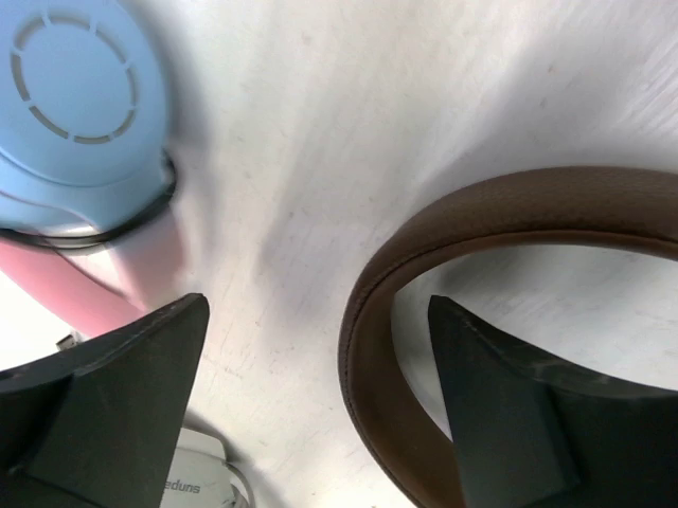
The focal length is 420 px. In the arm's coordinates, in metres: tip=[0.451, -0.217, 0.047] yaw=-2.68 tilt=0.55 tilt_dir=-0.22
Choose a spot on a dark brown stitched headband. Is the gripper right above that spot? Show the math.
Dark brown stitched headband: at (604, 206)
Where the gripper would land: (343, 271)
Error right in the image ~ 0.073 m
Error up in the image ~ 0.057 m
Image right, in the arm's axes = (cos(yaw), sin(yaw)) = (cos(-2.68), sin(-2.68)) = (-0.895, -0.445)
Image up, in the arm's axes = (-sin(yaw), cos(yaw)) = (0.445, -0.895)
Move = error right * image right + error up * image up = 0.073 * (-0.895, -0.445) + 0.057 * (0.445, -0.895) = (-0.040, -0.084) m
Goal = tip + move = (0.451, -0.217) + (-0.040, -0.084) = (0.411, -0.301) m
Distance to move = sqrt((-0.040)**2 + (-0.084)**2) = 0.093 m
Lined up (within 0.02 m)? 0.093 >= 0.02, so no
